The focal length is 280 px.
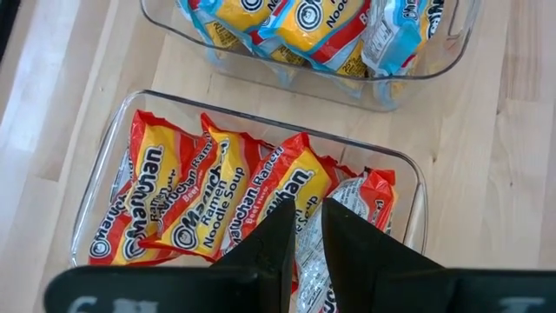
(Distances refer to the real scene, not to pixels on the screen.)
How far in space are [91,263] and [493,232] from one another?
34.7 cm

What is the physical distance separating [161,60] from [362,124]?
25.5cm

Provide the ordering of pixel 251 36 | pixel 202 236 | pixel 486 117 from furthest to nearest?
pixel 486 117
pixel 251 36
pixel 202 236

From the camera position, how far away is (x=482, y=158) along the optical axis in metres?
0.270

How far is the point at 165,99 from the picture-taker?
13.19 inches

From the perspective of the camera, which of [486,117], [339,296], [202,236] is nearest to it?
[339,296]

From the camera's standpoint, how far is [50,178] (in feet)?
1.148

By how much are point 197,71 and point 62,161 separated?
0.206m

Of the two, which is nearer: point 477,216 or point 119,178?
point 119,178

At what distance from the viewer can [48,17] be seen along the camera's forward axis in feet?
1.272

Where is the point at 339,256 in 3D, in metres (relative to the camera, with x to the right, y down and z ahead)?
(0.017, 0.028, 0.081)

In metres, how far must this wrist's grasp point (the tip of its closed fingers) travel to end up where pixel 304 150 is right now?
0.096

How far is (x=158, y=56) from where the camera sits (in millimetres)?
349

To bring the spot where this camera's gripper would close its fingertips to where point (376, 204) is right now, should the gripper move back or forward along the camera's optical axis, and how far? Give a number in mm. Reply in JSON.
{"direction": "forward", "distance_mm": 56}

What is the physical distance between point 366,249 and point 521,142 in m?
0.295

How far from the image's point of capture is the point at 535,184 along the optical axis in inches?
10.24

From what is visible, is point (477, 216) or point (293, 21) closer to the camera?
point (293, 21)

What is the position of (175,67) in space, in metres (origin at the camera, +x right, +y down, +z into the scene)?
(-0.128, -0.112, 0.343)

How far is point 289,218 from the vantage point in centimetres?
8.5

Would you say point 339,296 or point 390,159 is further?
point 390,159

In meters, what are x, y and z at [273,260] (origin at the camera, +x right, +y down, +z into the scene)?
(-0.002, 0.022, 0.061)

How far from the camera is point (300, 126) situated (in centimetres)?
30.5

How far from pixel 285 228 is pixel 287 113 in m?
0.242

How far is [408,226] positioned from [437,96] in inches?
5.30

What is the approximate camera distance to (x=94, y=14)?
1.233ft

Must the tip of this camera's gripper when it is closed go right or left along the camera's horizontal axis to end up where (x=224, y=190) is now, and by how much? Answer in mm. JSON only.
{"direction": "left", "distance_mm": 55}

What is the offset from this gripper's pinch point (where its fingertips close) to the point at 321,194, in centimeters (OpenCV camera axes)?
(2.2, 0.9, 11.5)
